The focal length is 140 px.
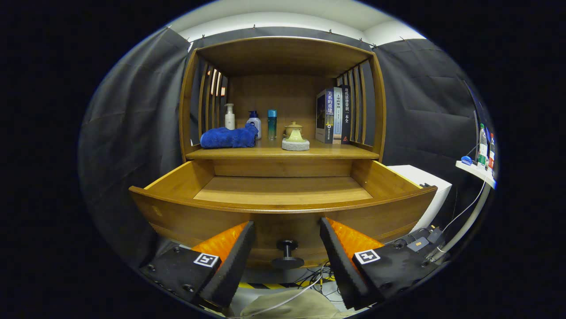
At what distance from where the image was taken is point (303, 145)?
374 mm

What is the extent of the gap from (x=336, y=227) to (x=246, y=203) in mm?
268

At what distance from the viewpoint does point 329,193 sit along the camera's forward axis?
39.0cm

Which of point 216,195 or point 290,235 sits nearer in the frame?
point 290,235

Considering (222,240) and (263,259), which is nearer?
(222,240)

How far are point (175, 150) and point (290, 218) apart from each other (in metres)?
1.188

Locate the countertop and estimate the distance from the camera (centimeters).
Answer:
[336, 153], 36.3 centimeters

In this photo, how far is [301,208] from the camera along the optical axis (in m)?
0.142

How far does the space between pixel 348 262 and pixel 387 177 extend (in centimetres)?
31.1

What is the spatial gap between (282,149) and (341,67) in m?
0.486

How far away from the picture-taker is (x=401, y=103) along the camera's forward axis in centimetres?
86.2

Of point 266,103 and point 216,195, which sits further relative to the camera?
point 266,103

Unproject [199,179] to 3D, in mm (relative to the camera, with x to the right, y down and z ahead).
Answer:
(-266, 48, 379)

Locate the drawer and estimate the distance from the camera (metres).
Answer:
[283,188], 0.422 metres

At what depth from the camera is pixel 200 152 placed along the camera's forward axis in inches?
14.02

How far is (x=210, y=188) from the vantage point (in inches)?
15.64

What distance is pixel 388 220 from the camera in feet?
0.509

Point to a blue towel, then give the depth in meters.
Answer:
[228,137], 0.389 meters

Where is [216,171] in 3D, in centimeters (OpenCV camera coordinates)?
(-26.1, 2.5, 48.6)

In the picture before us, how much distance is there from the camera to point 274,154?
345 millimetres

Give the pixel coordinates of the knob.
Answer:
[287, 253]
